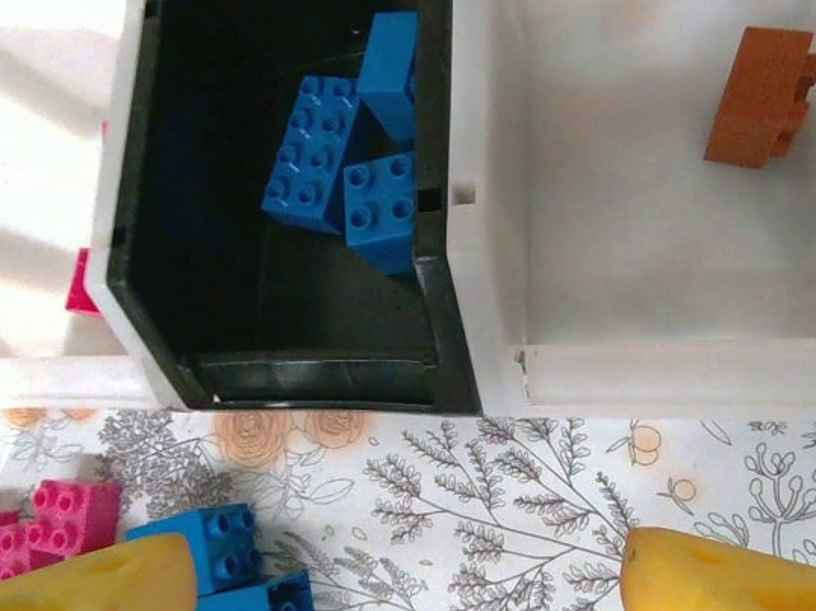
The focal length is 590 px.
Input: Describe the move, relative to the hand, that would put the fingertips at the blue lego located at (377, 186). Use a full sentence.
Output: For the tool tip to get to the blue lego located at (377, 186), move it 0.008 metres left, 0.031 metres up and 0.146 metres forward.
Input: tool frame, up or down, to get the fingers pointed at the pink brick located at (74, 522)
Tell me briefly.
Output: It's down.
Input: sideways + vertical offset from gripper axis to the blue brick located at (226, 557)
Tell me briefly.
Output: Move the gripper 0.068 metres left and 0.101 metres down.
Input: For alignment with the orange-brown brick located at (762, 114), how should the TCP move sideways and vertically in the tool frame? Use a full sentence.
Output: The alignment correction needed for the orange-brown brick located at (762, 114) in the tool frame is 0.110 metres right and 0.058 metres up.
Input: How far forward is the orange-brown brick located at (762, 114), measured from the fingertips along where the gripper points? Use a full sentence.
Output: Counting only the direction the gripper points, the orange-brown brick located at (762, 114) is ahead of the jaw tips by 0.120 metres.
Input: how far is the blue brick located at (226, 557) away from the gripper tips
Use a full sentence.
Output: Distance from the claw tips to the blue brick located at (226, 557) is estimated at 0.158 metres.
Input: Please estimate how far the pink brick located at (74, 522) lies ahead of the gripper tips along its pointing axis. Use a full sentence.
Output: The axial distance from the jaws to the pink brick located at (74, 522) is 0.135 metres.
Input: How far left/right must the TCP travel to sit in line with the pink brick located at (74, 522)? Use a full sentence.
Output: The left/right displacement of the pink brick located at (74, 522) relative to the tool tip is 0.147 metres left.
